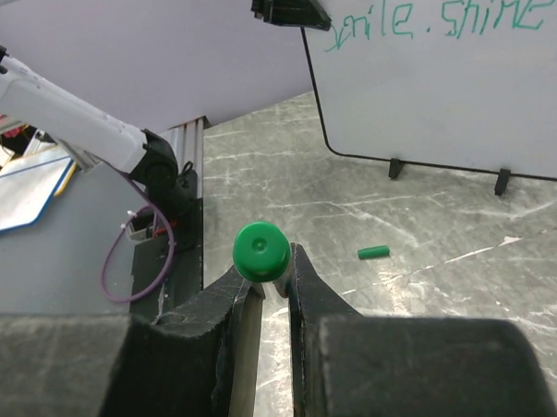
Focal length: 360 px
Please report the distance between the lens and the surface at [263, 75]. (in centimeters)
82.1 cm

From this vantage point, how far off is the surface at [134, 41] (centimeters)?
73.9 cm

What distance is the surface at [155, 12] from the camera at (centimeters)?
70.6 cm

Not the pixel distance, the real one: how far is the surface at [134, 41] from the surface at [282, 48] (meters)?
0.304 m

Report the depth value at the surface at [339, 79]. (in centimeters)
53.1 cm

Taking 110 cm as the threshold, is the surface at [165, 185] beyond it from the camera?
no

